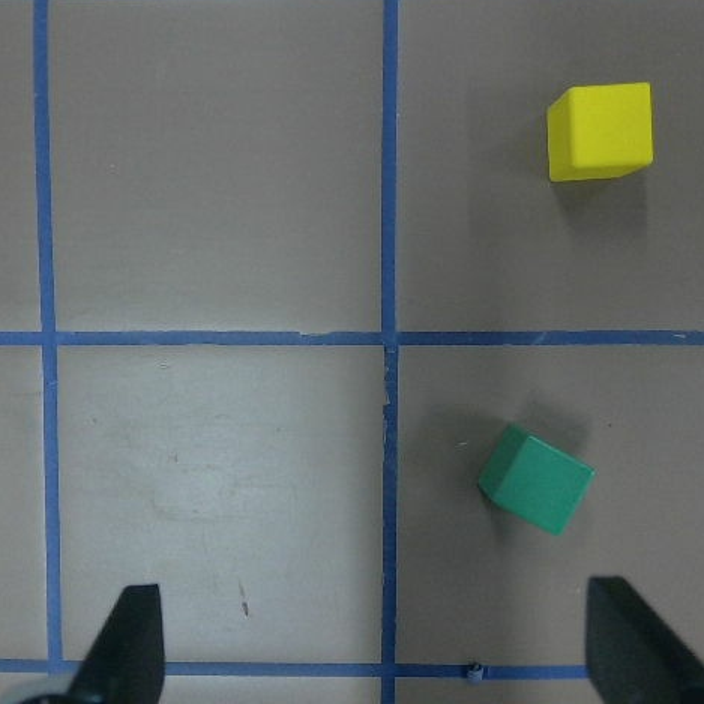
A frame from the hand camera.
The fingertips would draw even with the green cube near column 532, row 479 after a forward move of 27 cm.
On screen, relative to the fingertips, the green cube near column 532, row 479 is higher.
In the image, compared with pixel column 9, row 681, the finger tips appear higher.
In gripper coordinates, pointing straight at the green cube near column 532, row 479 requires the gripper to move down.
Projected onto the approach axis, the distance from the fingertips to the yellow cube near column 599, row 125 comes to 29 cm.
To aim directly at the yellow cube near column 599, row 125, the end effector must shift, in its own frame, up.
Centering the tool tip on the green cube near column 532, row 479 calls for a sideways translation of 12 cm right.
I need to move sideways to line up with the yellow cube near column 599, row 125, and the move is 16 cm right.
